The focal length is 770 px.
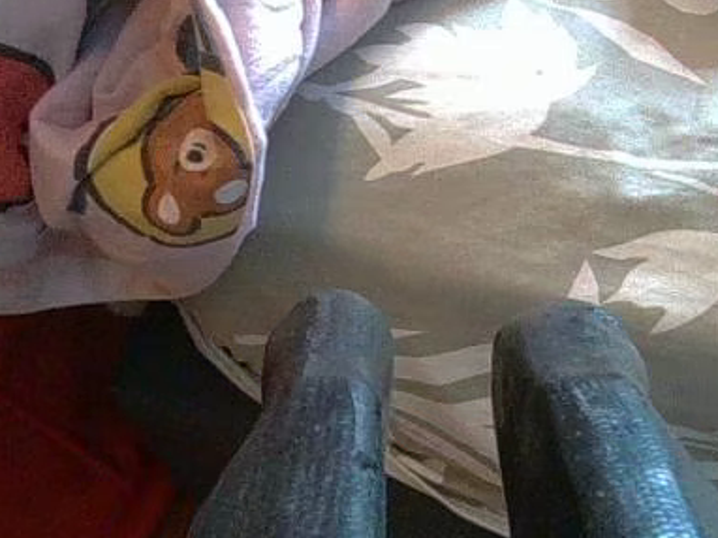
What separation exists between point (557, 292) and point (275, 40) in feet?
0.397

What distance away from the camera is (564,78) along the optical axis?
0.258 metres

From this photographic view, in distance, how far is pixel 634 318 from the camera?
0.249 meters

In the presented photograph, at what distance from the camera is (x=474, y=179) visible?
0.825ft

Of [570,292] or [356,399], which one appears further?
[570,292]

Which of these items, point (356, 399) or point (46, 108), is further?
point (46, 108)

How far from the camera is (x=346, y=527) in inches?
2.28

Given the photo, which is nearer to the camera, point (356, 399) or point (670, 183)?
point (356, 399)

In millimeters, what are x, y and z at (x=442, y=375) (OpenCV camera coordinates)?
(32, 41, 287)

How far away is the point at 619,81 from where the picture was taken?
10.14 inches

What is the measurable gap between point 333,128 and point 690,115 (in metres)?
0.120

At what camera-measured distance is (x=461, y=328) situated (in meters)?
0.269

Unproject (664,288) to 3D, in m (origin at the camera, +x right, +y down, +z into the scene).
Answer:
(0.100, 0.007, 0.246)

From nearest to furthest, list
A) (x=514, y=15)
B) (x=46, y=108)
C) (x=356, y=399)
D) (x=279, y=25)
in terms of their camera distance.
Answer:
(x=356, y=399) < (x=279, y=25) < (x=46, y=108) < (x=514, y=15)

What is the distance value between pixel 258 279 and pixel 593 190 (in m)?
0.123

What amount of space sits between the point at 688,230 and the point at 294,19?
141 millimetres

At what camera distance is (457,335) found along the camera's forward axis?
0.891 feet

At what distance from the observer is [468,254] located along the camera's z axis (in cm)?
25.5

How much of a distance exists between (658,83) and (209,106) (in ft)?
0.504

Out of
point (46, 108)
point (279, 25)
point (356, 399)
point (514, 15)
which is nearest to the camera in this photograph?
point (356, 399)

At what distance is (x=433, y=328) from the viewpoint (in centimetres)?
27.3

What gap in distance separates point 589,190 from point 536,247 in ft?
0.082

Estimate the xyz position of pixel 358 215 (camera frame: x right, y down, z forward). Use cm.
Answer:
(0.0, -1.8, 25.8)
